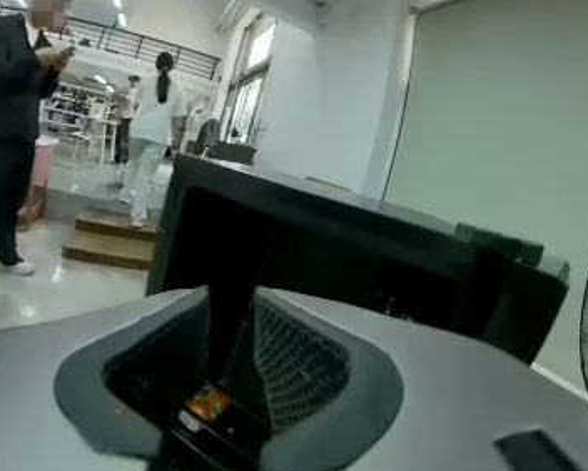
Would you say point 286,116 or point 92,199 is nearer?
point 92,199

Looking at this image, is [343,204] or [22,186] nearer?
[343,204]

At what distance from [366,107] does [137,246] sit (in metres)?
2.224

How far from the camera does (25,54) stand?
19.97 inches

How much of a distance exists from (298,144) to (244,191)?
256.5cm

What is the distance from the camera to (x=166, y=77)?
1750 millimetres

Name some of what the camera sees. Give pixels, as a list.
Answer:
- orange label (206, 406)
- fridge (319, 249)

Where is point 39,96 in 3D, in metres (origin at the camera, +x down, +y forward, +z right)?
(-0.609, 0.692, -1.213)

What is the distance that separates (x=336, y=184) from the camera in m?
2.132

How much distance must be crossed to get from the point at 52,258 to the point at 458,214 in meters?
2.779

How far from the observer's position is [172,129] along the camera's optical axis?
199.1cm

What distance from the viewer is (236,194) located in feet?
0.871

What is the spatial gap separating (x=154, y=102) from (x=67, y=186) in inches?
53.97

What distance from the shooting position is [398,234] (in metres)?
0.225

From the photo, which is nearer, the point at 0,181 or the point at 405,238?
the point at 405,238

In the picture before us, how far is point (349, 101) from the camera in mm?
2007

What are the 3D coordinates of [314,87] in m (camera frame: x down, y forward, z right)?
(-1.544, 2.411, 0.281)

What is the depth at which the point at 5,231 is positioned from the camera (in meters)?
0.881
